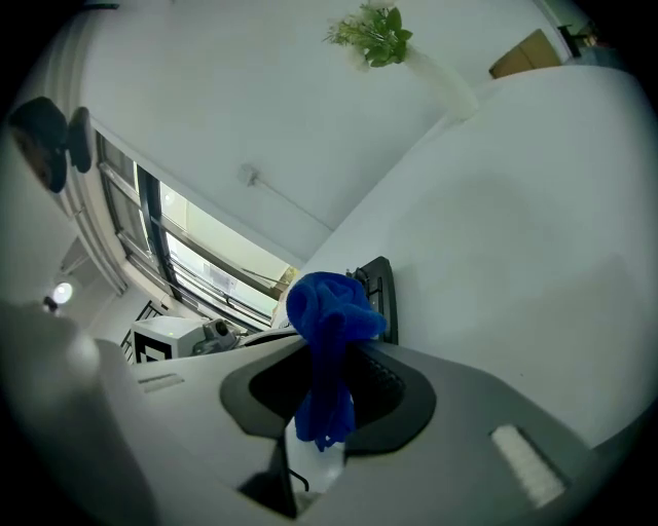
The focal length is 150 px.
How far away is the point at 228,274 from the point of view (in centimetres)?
172.8

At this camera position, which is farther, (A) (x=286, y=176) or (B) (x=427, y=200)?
(A) (x=286, y=176)

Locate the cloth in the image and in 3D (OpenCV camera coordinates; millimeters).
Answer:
[327, 307], at (-3, 31, 96)

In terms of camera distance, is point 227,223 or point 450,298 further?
point 227,223

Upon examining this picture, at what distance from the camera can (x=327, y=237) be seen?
0.83 metres

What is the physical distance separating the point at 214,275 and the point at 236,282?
38.5cm

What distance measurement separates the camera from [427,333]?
4.30 inches

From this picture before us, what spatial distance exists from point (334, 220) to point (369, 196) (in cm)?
28.9

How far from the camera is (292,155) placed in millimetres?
583

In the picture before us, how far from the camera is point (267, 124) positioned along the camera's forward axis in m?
0.50

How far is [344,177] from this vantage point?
61.8 cm

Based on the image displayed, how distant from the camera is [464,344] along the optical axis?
0.08 meters

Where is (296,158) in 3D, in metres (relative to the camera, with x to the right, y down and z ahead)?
(-0.151, -0.429, 0.590)

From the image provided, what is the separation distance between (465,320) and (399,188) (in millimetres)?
307

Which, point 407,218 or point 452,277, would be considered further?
point 407,218

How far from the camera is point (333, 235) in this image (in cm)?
62.9

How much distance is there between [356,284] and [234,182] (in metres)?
0.88

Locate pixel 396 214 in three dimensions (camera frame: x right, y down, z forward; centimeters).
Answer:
(11.7, -8.2, 26.6)
